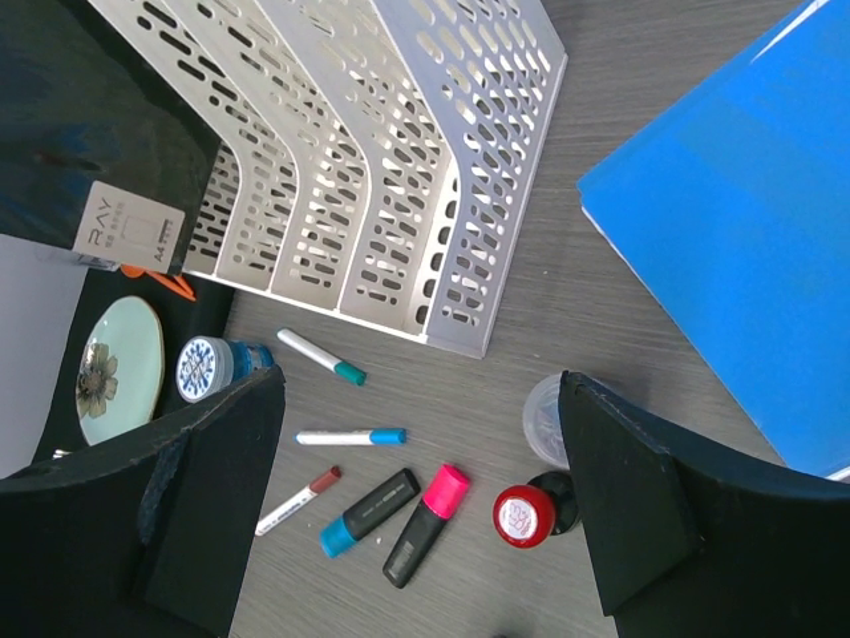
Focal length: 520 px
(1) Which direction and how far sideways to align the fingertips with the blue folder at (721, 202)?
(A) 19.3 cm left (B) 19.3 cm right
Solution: (B) 19.3 cm right
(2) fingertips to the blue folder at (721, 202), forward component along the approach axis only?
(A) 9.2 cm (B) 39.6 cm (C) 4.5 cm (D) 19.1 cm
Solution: (D) 19.1 cm
